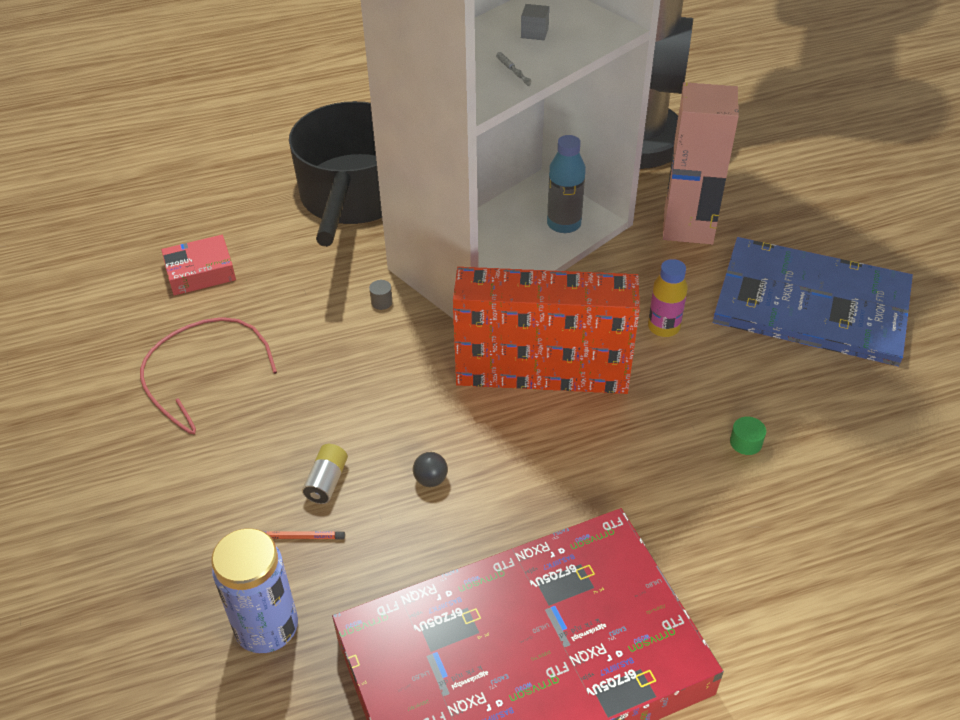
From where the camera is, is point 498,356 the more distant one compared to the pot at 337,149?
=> Nope.
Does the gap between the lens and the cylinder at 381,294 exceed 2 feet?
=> Yep.
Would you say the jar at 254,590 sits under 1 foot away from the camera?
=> Nope.
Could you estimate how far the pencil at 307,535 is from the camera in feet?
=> 3.8
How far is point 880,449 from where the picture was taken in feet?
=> 4.0
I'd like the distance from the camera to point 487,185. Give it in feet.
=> 4.9
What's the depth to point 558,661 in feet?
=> 3.3
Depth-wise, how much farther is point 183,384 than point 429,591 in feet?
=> 0.9
